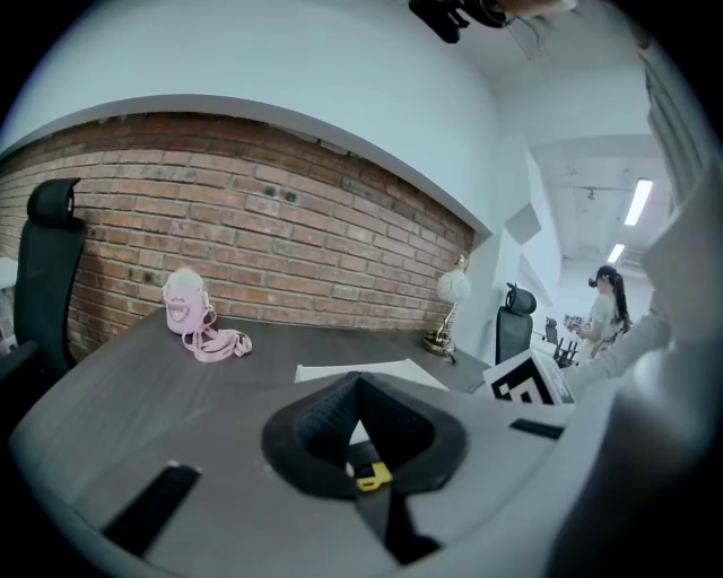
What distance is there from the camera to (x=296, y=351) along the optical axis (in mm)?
435

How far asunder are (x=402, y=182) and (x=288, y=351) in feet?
2.627

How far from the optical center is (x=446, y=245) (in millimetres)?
883

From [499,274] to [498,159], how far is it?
78.1 centimetres

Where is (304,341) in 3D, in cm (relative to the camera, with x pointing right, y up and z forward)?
(-17.6, -16.4, 50.1)

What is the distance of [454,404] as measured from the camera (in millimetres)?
55

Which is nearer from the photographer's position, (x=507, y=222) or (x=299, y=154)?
(x=299, y=154)

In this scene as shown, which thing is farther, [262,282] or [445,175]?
[445,175]

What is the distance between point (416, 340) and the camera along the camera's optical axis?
2.428 ft

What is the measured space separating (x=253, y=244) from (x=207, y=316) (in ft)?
0.863

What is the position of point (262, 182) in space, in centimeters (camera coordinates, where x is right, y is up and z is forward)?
(-32.4, 35.1, 46.2)

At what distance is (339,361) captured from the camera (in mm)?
441

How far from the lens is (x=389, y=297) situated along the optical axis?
0.768 metres

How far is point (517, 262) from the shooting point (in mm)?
984

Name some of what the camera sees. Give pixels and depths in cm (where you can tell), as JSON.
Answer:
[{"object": "white globe", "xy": [454, 285], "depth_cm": 57.7}, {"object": "white lid", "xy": [367, 369]}, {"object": "strap", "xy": [212, 349], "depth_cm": 30.5}]

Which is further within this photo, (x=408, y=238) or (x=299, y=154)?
(x=408, y=238)

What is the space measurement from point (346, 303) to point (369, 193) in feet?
1.492

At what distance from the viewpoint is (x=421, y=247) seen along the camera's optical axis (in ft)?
2.632
